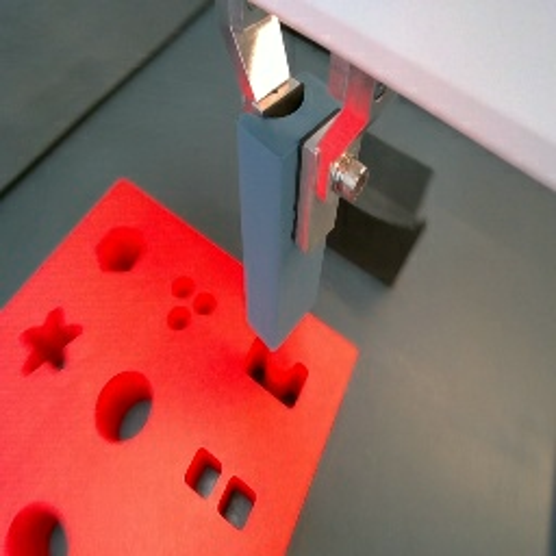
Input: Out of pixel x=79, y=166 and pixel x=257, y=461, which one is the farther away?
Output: pixel x=79, y=166
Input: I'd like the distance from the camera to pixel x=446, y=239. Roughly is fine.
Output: 36 centimeters
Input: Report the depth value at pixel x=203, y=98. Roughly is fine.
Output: 42 centimeters
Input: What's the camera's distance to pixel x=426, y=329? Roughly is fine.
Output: 32 centimeters
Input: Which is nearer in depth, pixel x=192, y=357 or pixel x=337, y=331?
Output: pixel x=192, y=357
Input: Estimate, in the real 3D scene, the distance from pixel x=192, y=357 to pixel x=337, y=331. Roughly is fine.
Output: 14 centimeters
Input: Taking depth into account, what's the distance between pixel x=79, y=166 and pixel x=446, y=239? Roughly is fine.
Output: 40 centimeters
